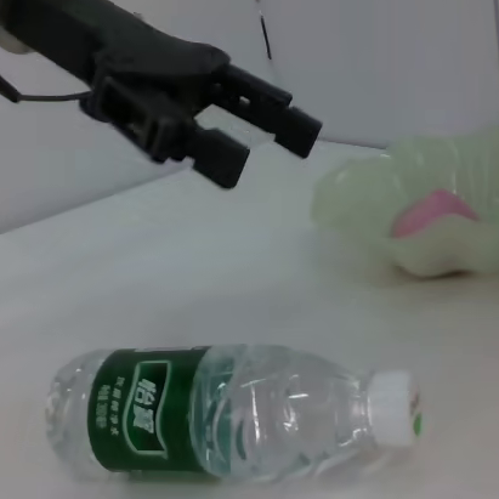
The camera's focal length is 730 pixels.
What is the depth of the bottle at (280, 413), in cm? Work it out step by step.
True span ≈ 17.8 cm
Edges: (46, 413), (420, 413)
Apparent span = 420 − 46 = 374 px
Depth = focal length × true span ÷ apparent span = 730 × 17.8 ÷ 374 = 34.7 cm
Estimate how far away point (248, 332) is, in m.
0.490
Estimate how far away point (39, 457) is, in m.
0.403
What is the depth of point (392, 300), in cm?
48.8
